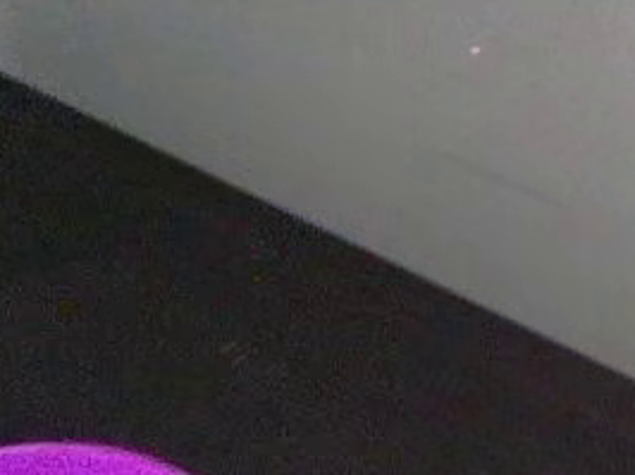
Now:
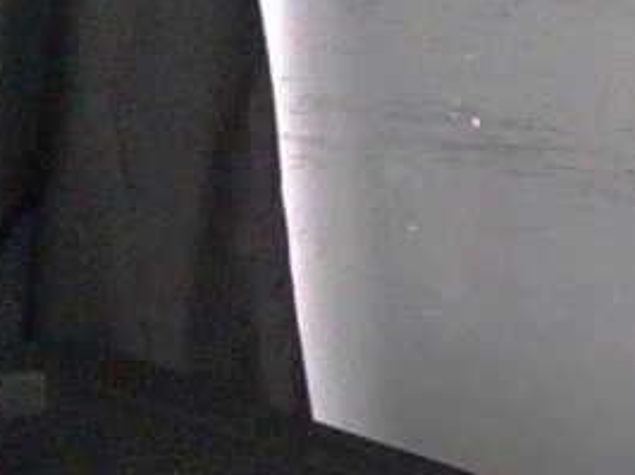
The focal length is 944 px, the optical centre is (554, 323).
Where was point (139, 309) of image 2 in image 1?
out of view
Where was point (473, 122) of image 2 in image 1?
out of view
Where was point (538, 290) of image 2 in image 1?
out of view
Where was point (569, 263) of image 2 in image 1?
out of view
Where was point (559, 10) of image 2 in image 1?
out of view
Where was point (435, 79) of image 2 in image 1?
out of view
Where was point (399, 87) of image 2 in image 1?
out of view
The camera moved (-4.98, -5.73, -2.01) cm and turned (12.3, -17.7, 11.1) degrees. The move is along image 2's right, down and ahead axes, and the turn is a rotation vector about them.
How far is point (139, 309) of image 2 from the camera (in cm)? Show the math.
Match in image 1: out of view, so can't triangulate
Estimated depth ≈ 93.8 cm
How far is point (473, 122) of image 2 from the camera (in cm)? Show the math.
Match in image 1: out of view, so can't triangulate
Estimated depth ≈ 88.7 cm
